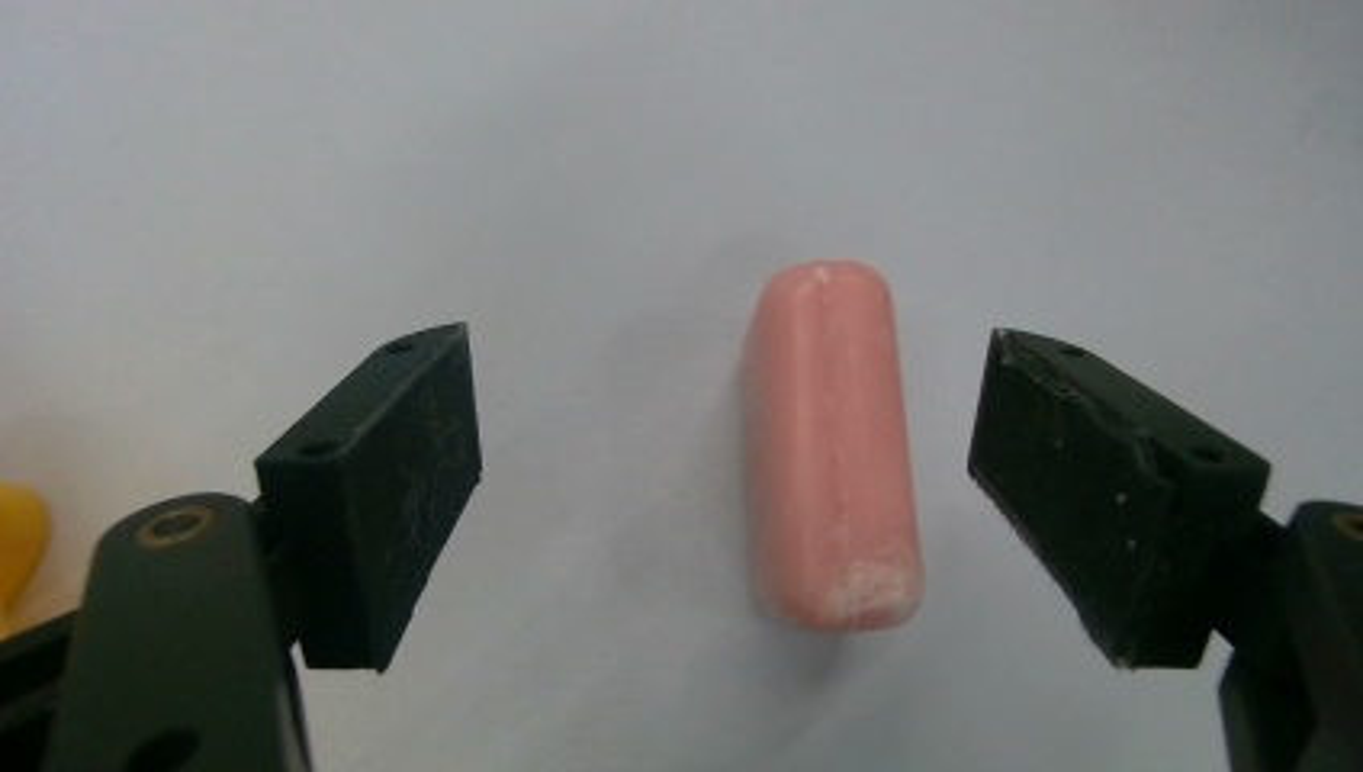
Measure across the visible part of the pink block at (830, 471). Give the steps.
Physical size ~ 7.4 cm
Edges: (813, 265), (843, 627)
Size in pixels = sqrt((843 - 813)**2 + (627 - 265)**2) = 363 px
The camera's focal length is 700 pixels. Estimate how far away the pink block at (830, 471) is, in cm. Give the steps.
Distance from the camera = focal length * physical size / size in pixels = 700 * 7.4 / 363 = 14.3 cm
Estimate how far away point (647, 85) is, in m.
0.227
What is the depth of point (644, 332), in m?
0.203
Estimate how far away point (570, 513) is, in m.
0.188
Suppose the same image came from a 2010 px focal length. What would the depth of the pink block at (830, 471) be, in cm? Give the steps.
Distance from the camera = focal length * physical size / size in pixels = 2010 * 7.4 / 363 = 41.0 cm
